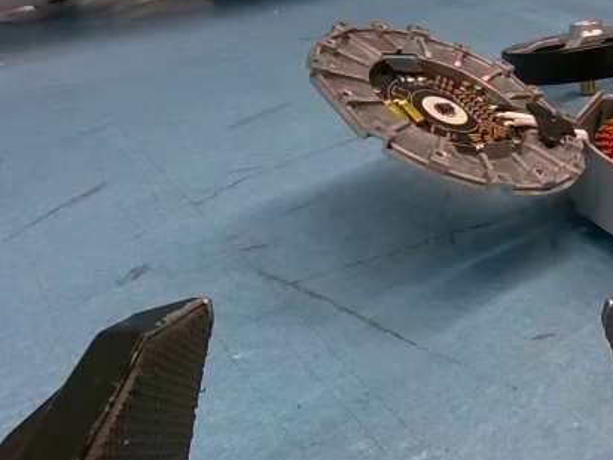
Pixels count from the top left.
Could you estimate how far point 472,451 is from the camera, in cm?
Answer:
13
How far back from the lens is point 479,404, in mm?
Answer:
143
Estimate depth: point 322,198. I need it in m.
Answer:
0.23
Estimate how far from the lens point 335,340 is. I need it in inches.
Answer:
7
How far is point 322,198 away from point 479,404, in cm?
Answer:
11
